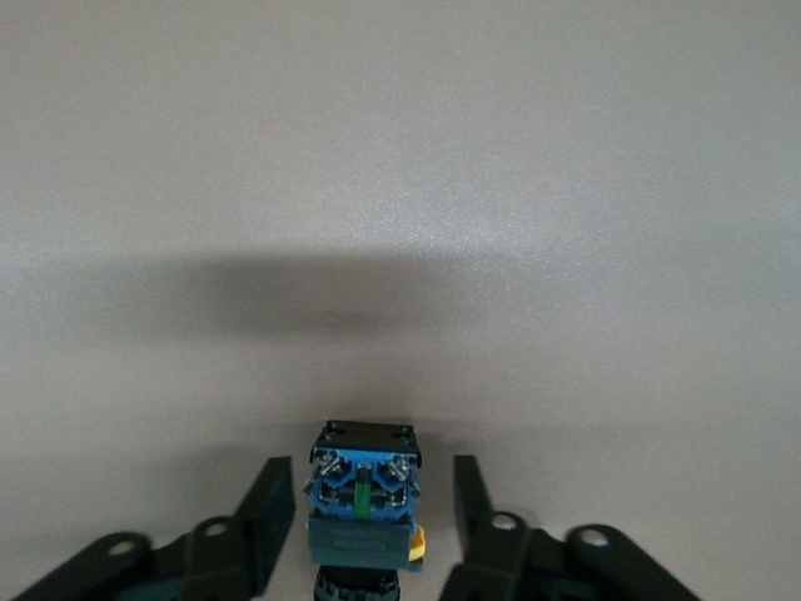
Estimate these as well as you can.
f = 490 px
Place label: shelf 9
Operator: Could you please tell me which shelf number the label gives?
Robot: The label gives shelf 9.
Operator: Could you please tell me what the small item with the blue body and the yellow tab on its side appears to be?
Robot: It appears to be an electrical push-button or switch with a contact block.
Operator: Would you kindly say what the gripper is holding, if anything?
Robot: Nothing; its jaws are open.
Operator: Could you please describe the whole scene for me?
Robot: Two black gripper jaws reach in from the bottom of the photo, with a small blue, black and green electrical component between them. The rest of the view is a plain, pale grey surface with soft shadows and a faint sheen.
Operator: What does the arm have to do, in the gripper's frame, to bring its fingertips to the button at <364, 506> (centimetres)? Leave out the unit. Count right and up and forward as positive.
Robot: [-0.1, -0.2, -1.4]
